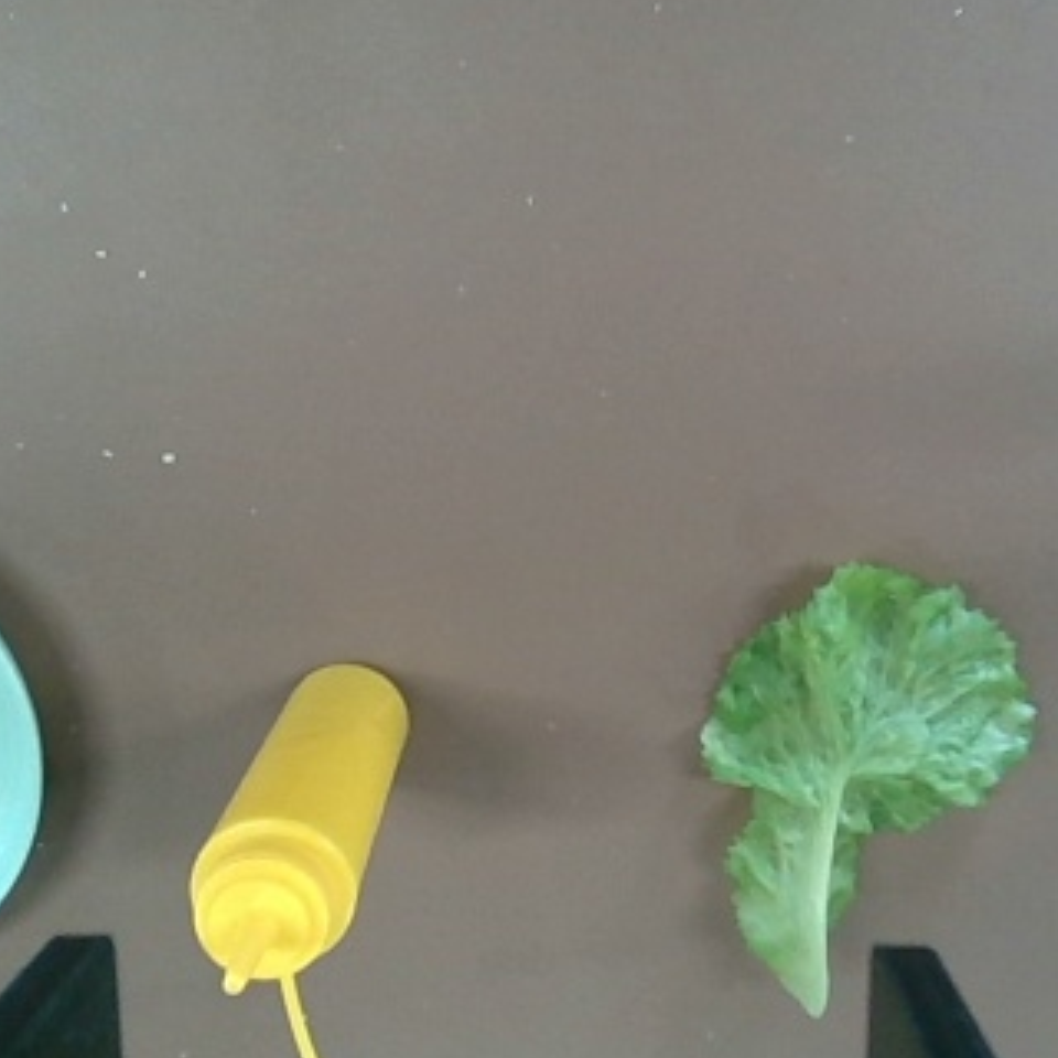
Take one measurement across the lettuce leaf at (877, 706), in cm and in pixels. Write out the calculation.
True span ≈ 14.3 cm
Endpoints: (734, 890), (962, 598)
Apparent span = √((962 − 734)² + (890 − 598)²) = 370 px
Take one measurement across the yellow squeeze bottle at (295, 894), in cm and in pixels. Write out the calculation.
True span ≈ 4.5 cm
Endpoints: (195, 881), (355, 902)
Apparent span = √((355 − 195)² + (902 − 881)²) = 161 px
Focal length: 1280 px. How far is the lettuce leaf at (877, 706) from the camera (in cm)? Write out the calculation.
Depth = focal length × true span ÷ apparent span = 1280 × 14.3 ÷ 370 = 49.5 cm
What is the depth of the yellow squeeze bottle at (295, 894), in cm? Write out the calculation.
Depth = focal length × true span ÷ apparent span = 1280 × 4.5 ÷ 161 = 35.8 cm
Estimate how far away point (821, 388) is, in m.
0.467
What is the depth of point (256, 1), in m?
0.435
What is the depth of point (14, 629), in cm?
49.1
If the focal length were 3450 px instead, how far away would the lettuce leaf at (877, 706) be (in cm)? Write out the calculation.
Depth = focal length × true span ÷ apparent span = 3450 × 14.3 ÷ 370 = 133.3 cm
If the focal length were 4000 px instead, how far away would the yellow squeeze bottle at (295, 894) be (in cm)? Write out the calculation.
Depth = focal length × true span ÷ apparent span = 4000 × 4.5 ÷ 161 = 111.8 cm
